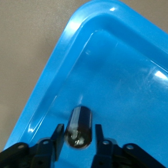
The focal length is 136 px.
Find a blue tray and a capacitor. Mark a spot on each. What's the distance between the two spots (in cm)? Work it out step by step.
Blue tray: pixel (132, 88), depth: about 17.2 cm
Capacitor: pixel (78, 126), depth: about 14.4 cm
Difference across the image: about 7.7 cm
Depth difference = 17.2 - 14.4 = 2.8 cm
Straight-line distance = sqrt(difference across the image^2 + depth difference^2) = sqrt(7.7^2 + 2.8^2) = 8.2 cm
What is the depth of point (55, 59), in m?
0.140
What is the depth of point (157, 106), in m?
0.178
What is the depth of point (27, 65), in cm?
17.1
